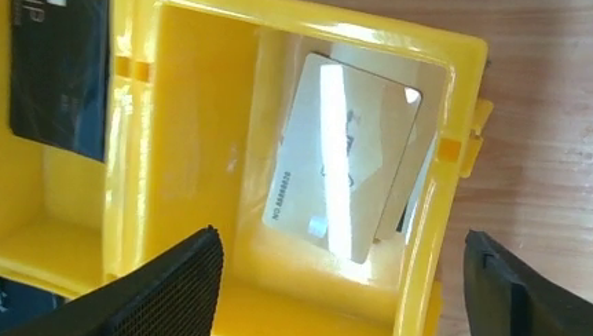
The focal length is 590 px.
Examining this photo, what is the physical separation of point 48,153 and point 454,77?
9.73 inches

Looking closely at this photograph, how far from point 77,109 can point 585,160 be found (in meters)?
0.23

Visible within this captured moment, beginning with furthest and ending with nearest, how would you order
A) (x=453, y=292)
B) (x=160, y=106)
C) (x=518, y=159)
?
1. (x=453, y=292)
2. (x=518, y=159)
3. (x=160, y=106)

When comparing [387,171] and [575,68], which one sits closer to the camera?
[575,68]

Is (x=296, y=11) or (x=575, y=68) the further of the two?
(x=575, y=68)

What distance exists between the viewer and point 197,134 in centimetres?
24.8

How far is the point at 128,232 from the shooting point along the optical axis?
239mm

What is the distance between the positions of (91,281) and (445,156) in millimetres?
201

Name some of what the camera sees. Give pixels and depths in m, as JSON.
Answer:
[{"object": "black card marked VIP", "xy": [59, 62], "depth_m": 0.295}]

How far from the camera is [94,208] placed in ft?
1.12

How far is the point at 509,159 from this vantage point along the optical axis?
0.25 m

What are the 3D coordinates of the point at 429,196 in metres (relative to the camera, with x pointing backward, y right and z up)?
(-0.189, 0.044, -0.009)

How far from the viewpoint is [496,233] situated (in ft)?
0.85

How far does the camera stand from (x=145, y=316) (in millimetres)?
100

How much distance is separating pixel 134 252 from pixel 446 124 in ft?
0.44

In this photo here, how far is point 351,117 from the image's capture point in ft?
0.85

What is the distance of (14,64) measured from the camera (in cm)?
30.6

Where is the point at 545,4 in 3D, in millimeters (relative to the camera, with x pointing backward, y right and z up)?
(-228, 100, 66)
